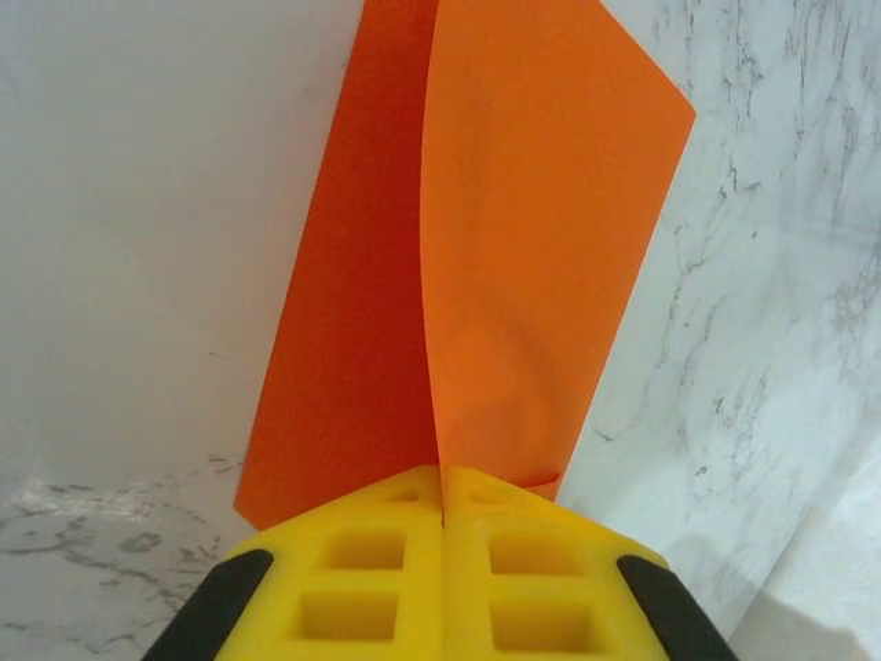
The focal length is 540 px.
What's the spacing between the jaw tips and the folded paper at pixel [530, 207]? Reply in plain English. It's 6.1 cm.
